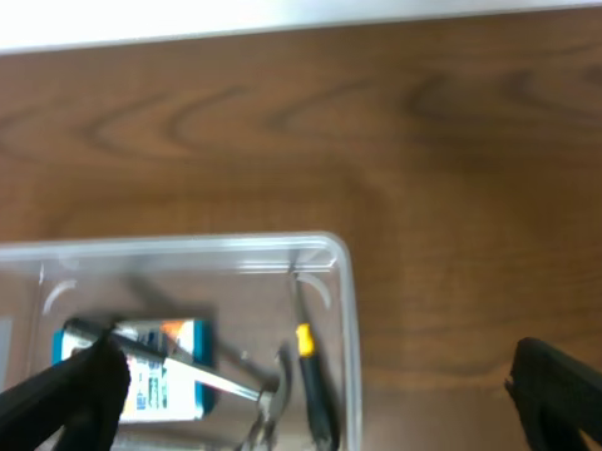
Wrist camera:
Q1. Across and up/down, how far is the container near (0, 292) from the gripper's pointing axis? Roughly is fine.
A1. Left 28 cm, down 13 cm

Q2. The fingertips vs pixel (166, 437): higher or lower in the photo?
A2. Higher

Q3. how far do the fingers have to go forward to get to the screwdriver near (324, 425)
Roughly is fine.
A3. About 16 cm

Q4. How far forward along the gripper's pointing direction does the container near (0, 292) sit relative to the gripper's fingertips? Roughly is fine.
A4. About 23 cm

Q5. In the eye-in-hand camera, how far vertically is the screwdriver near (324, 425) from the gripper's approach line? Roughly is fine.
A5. Down 21 cm

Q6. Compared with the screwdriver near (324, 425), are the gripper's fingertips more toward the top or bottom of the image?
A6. Top

